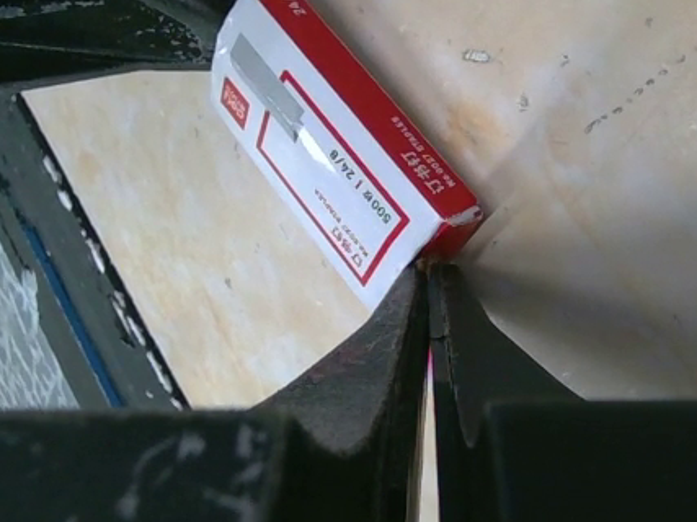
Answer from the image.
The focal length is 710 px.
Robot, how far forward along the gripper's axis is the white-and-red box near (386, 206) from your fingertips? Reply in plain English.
Roughly 0.6 cm.
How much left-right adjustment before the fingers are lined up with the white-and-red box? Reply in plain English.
That's 0.9 cm to the left.
